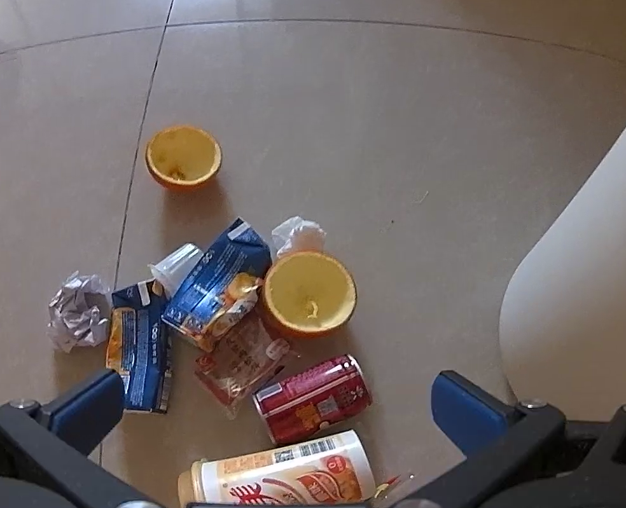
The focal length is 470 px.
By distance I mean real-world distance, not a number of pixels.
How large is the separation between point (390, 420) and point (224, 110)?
1.277 feet

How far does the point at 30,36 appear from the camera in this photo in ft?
1.983

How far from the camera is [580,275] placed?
0.914 feet

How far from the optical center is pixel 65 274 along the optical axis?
0.454 meters

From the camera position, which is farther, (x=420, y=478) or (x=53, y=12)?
(x=53, y=12)

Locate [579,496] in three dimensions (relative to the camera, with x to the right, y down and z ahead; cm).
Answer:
(4.3, 3.8, 6.0)

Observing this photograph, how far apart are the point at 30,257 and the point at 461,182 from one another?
19.16 inches

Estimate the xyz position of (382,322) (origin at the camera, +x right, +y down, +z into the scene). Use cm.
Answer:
(6.7, 6.5, 45.4)

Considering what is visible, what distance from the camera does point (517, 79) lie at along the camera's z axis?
601 mm

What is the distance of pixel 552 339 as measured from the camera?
0.333 m

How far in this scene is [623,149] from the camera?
8.70 inches

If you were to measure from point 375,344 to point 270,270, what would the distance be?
122 millimetres

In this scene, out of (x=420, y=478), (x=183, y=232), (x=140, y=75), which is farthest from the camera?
(x=140, y=75)

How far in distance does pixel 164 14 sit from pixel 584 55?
0.664 meters

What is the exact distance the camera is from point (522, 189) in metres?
0.525

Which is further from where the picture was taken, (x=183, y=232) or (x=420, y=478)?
(x=183, y=232)

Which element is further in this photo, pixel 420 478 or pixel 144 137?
pixel 144 137

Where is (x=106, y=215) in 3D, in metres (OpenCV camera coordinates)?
(-0.222, -0.043, 0.485)

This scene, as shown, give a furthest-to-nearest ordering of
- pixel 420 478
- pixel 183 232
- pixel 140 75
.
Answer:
1. pixel 140 75
2. pixel 183 232
3. pixel 420 478

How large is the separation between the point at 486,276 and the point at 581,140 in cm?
27.1

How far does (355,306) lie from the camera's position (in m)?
0.459

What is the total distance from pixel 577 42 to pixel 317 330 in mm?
660

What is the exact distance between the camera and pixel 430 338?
449 millimetres
